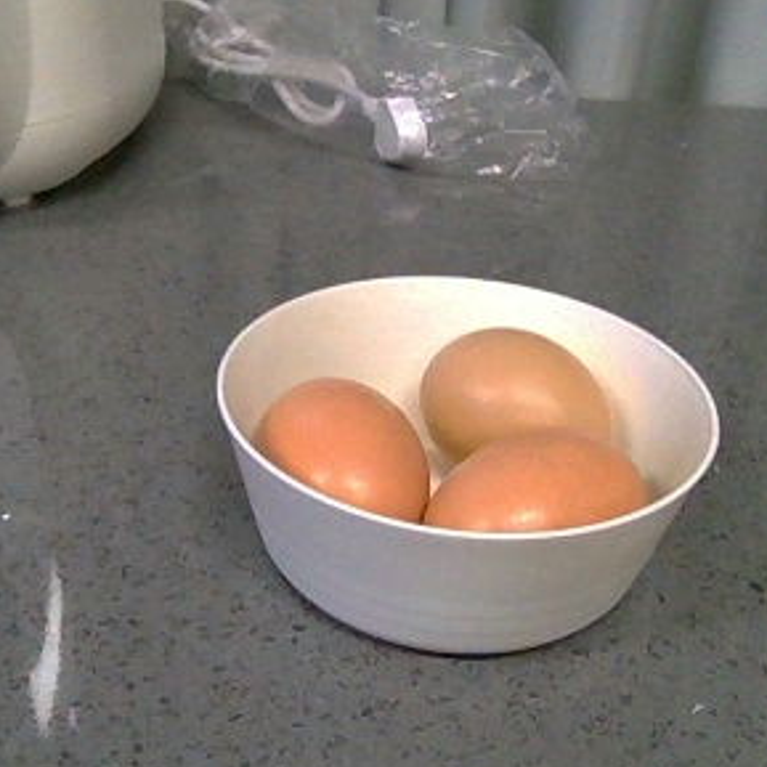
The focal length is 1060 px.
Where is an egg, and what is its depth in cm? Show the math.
Location: (330, 431)
Endpoints: (272, 403), (429, 482)
Size in pixels = sqrt((429 - 272)^2 + (482 - 403)^2) = 176 px
True size ≈ 4.3 cm
Distance from the camera = focal length * true size / size in pixels = 1060 * 4.3 / 176 = 25.9 cm
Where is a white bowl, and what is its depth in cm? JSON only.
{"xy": [418, 587], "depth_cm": 22.0}
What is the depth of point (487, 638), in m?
0.23
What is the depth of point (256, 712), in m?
0.23
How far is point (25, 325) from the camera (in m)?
0.38
